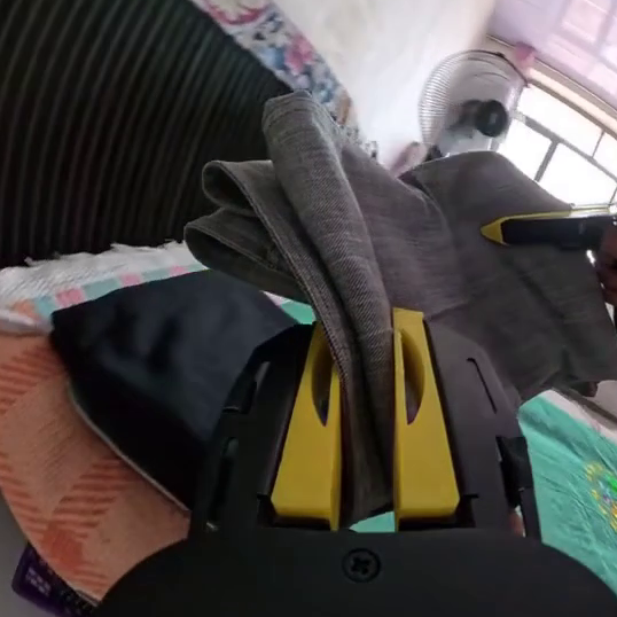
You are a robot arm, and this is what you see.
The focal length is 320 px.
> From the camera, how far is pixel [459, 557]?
1.6 in.
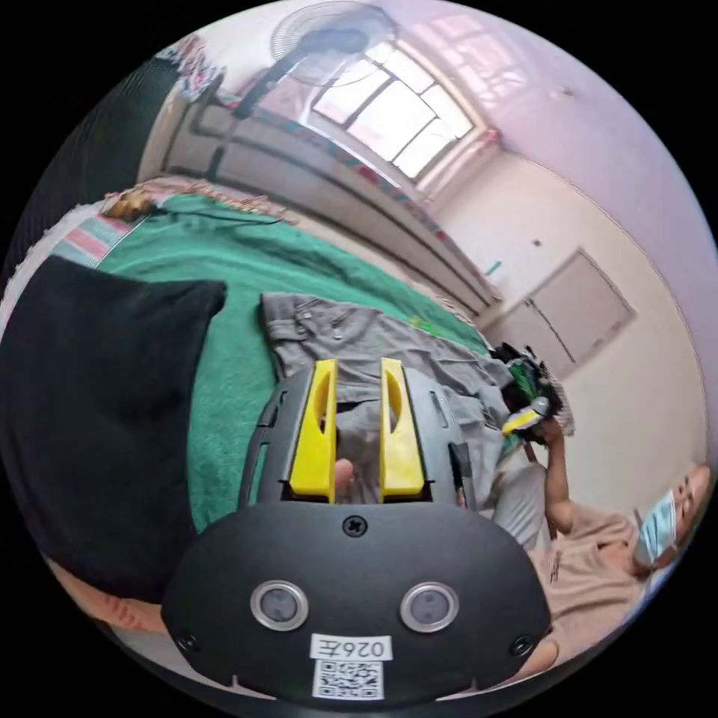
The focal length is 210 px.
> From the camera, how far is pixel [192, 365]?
7.1 in.
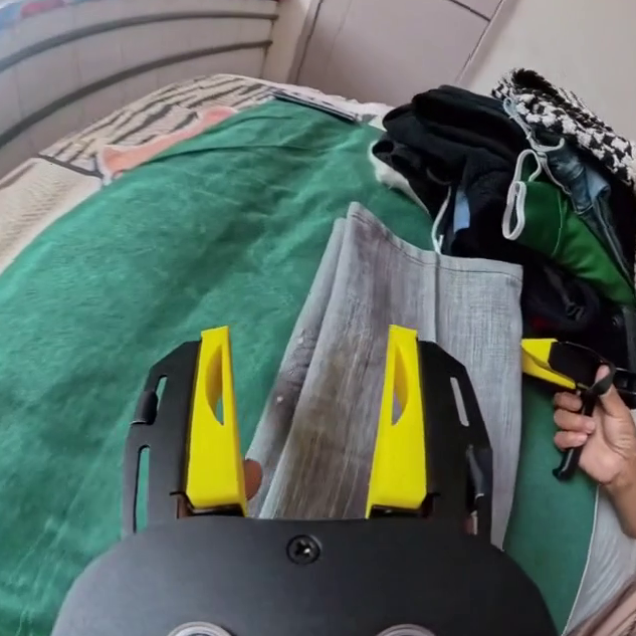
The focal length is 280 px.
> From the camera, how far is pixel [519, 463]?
10.2 in.
